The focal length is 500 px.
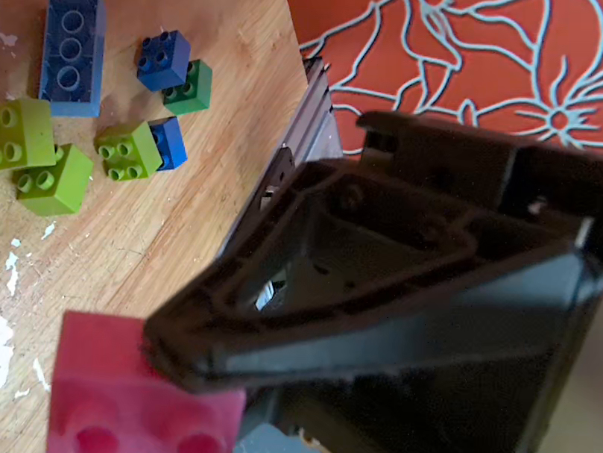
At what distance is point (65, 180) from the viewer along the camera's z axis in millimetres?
245

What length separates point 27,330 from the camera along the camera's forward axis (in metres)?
0.251

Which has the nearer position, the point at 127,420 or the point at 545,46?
the point at 127,420

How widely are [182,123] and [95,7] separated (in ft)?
0.497

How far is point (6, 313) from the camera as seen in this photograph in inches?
9.35

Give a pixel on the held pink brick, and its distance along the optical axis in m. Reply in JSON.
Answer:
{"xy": [136, 410], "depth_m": 0.085}

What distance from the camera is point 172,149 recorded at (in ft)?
1.122

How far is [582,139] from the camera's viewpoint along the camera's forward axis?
0.783m

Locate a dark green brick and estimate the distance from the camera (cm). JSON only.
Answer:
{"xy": [190, 86], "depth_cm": 37.8}

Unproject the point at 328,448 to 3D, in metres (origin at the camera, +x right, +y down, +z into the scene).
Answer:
(0.006, 0.061, 0.155)

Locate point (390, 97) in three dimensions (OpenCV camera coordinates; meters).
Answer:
(0.118, -0.177, 0.805)

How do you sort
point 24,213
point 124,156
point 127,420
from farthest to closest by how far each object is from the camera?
1. point 124,156
2. point 24,213
3. point 127,420

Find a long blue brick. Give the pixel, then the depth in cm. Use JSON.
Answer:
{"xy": [71, 55], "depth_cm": 27.0}

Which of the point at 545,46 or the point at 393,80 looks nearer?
the point at 545,46

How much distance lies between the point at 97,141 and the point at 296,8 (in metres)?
0.525

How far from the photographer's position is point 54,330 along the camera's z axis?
0.270 m

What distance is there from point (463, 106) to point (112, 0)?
1.874 feet

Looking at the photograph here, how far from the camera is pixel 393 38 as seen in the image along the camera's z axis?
755 millimetres

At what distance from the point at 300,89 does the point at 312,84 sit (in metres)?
0.053

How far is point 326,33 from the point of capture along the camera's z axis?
0.770 m
